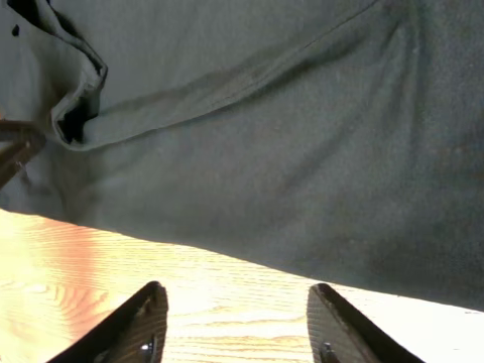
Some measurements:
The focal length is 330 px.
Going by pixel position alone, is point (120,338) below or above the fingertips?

Below.

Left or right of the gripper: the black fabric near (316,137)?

Right.

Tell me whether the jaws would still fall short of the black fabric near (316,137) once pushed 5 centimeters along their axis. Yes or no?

Yes.

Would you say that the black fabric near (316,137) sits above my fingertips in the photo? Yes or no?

Yes.

